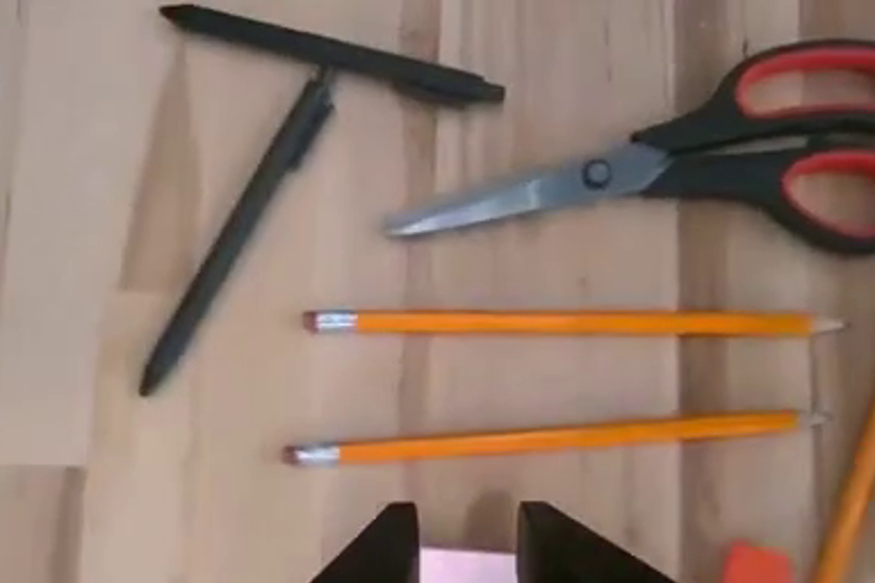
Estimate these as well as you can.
If the robot turns its camera a little to the left, does the red-handled scissors move toward the middle of the view?
Answer:
no
If the photo is trimmed a little at a time from the bottom, which of the orange eraser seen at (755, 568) or the red-handled scissors gets cut off first?
Answer:
the orange eraser
